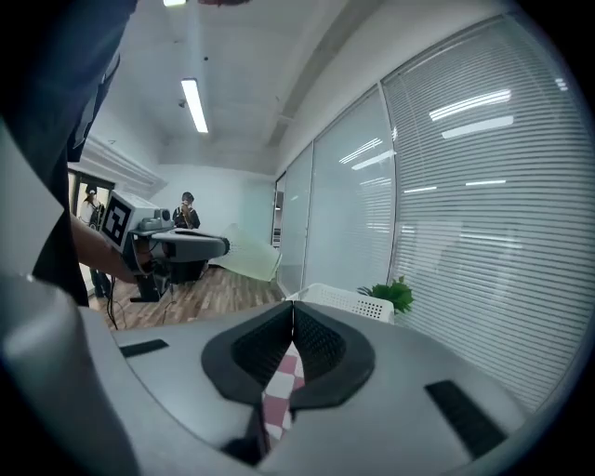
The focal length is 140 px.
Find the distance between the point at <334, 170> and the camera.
The depth is 4.2 feet.
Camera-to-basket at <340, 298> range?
The camera is 1.9 feet from the basket at <340, 298>.
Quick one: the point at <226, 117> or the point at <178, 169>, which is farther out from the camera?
Farther: the point at <178, 169>
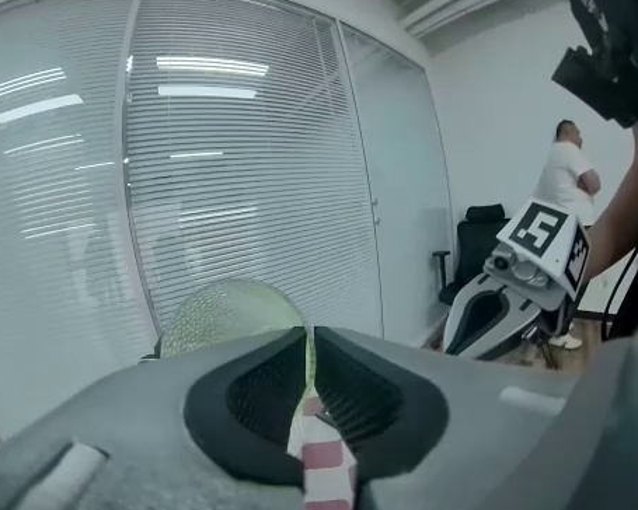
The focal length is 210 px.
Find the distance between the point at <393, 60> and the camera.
The depth is 3.9 feet.
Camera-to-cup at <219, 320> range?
The camera is 0.4 feet from the cup at <219, 320>.
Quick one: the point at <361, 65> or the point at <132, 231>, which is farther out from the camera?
Farther: the point at <361, 65>
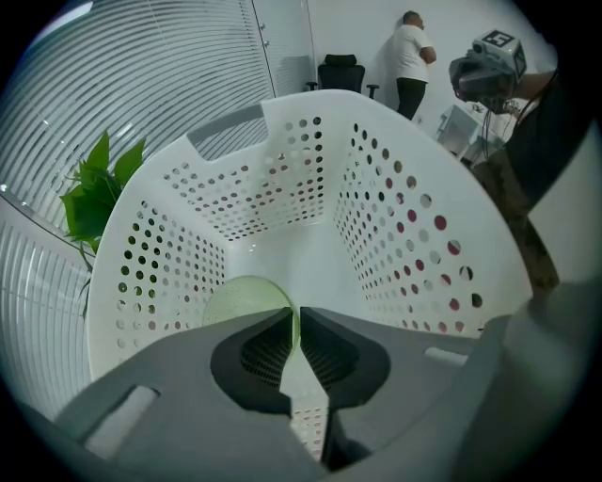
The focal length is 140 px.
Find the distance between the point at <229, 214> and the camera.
The depth is 0.7 feet.
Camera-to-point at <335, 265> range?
The camera is 0.8 feet from the point at <335, 265>.
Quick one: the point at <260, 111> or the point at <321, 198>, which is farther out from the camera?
Farther: the point at <321, 198>
